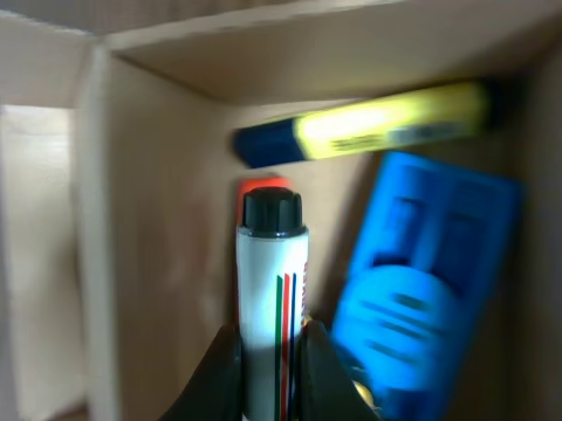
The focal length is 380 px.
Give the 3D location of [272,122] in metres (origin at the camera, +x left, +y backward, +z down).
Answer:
(0.004, -0.183, -0.042)

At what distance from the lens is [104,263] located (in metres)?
0.12

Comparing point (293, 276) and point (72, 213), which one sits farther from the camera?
point (72, 213)

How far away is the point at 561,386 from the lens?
0.402ft

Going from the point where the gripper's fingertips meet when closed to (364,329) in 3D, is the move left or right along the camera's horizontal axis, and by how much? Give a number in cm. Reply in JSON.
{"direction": "right", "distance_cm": 4.2}

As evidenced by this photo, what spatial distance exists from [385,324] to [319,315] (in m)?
0.05

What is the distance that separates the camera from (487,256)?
157mm

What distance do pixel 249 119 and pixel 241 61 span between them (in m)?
0.07

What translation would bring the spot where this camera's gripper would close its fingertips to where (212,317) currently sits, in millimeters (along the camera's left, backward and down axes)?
(28, -87, 18)

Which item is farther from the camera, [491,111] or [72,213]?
[72,213]

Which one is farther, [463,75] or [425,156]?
[425,156]

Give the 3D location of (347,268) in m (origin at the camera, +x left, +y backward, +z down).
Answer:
(-0.033, -0.195, 0.029)

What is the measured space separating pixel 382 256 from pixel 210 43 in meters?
0.11

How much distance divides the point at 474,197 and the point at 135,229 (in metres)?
0.13

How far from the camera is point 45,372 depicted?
0.737 ft

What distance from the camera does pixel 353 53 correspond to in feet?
0.40

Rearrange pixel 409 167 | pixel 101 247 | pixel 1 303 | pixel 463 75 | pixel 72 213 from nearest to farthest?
pixel 101 247 < pixel 463 75 < pixel 409 167 < pixel 72 213 < pixel 1 303

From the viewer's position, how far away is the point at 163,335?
0.14 meters

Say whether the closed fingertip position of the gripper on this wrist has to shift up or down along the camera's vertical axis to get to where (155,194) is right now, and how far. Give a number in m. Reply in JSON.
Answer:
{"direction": "up", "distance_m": 0.040}

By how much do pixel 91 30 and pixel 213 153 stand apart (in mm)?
136

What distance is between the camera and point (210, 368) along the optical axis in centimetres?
6.9

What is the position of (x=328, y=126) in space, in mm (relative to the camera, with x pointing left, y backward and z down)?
(-21, -171, -37)

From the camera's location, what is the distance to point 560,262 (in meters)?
0.12

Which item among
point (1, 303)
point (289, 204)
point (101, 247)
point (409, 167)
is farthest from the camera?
point (1, 303)

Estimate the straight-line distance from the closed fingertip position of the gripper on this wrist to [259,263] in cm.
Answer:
3.1

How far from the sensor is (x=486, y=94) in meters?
0.15

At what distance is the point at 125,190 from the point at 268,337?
0.08m
